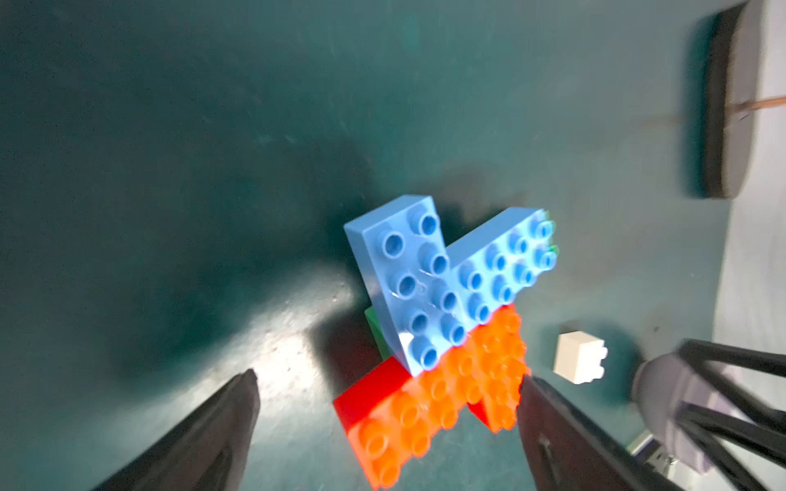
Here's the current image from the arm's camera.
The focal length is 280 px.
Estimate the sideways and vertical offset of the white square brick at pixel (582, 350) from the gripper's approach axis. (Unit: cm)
right 15.5 cm, down 8.6 cm
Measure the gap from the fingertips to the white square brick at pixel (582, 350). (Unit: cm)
20.2 cm
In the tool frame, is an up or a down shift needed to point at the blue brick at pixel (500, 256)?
up
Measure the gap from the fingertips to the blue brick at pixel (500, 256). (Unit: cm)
7.3 cm
